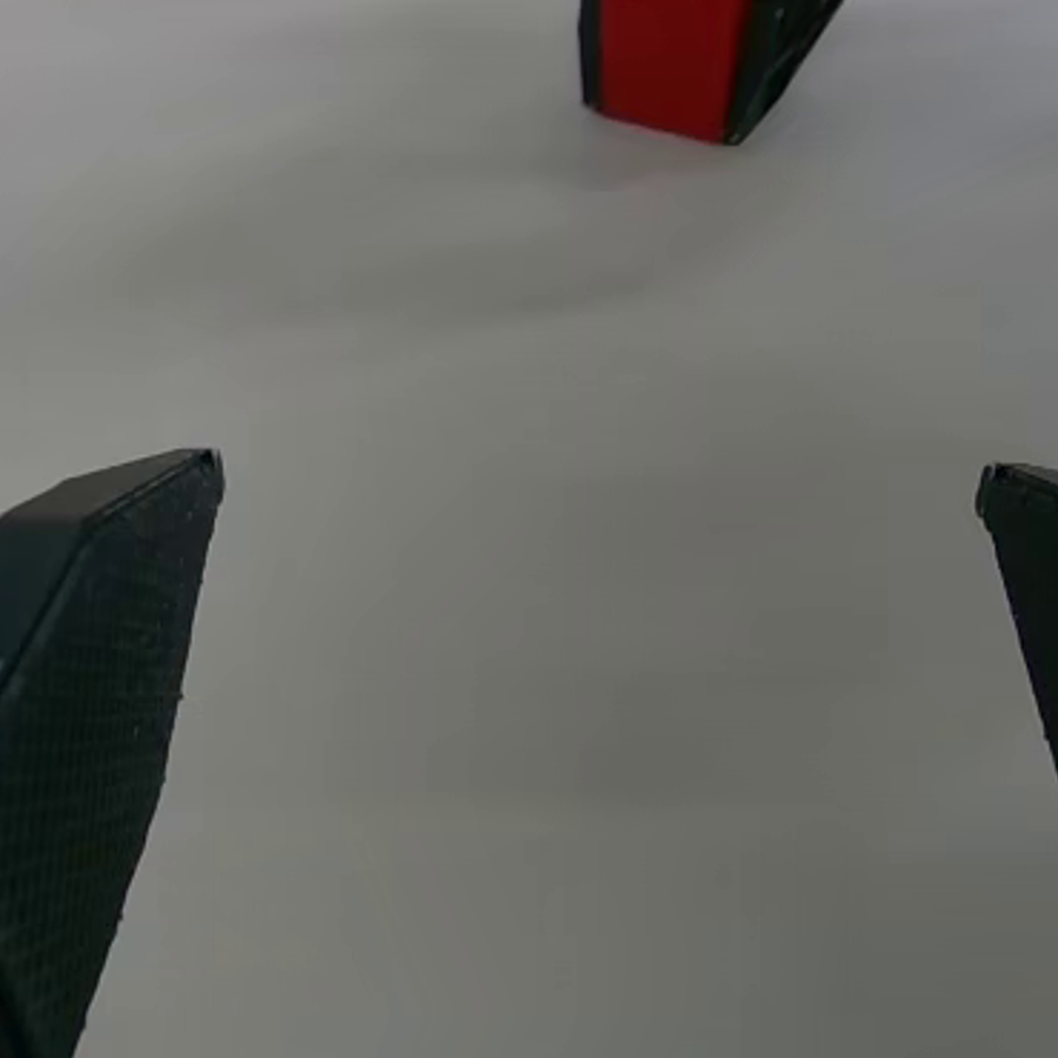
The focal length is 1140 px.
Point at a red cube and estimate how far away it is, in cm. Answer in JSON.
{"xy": [681, 15], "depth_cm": 25.5}
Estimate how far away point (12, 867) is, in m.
0.062
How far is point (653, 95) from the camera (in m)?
0.268
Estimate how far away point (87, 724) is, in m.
0.070
